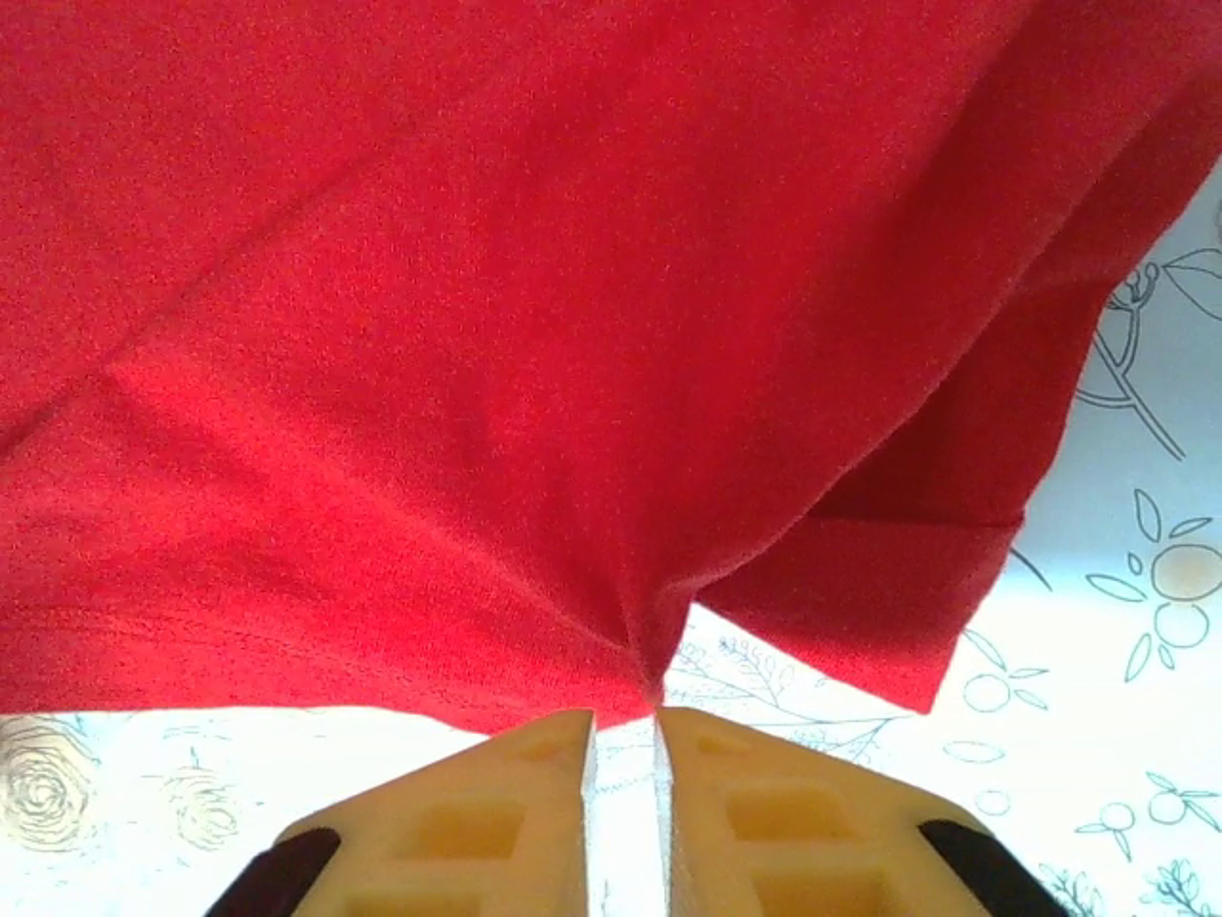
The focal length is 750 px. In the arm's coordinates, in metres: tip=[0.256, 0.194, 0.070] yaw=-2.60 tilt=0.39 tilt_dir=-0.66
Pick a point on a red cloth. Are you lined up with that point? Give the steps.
Red cloth: pixel (451, 339)
Going straight down, the gripper lands at: (654, 646)
Gap right in the picture ≈ -0.038 m
Gap up in the picture ≈ 0.055 m
Picture right, in the arm's axes = (cos(yaw), sin(yaw)) = (cos(-2.60), sin(-2.60)) = (-0.857, -0.516)
Picture up, in the arm's axes = (-sin(yaw), cos(yaw)) = (0.516, -0.857)
Move = gap right * picture right + gap up * picture up = -0.038 * (-0.857, -0.516) + 0.055 * (0.516, -0.857) = (0.061, -0.028) m
Target = tip + move = (0.256, 0.194) + (0.061, -0.028) = (0.317, 0.166) m
Distance to move = sqrt(0.061^2 + (-0.028)^2) = 0.067 m
Lined up (within 0.02 m)? 0.067 >= 0.02, so no
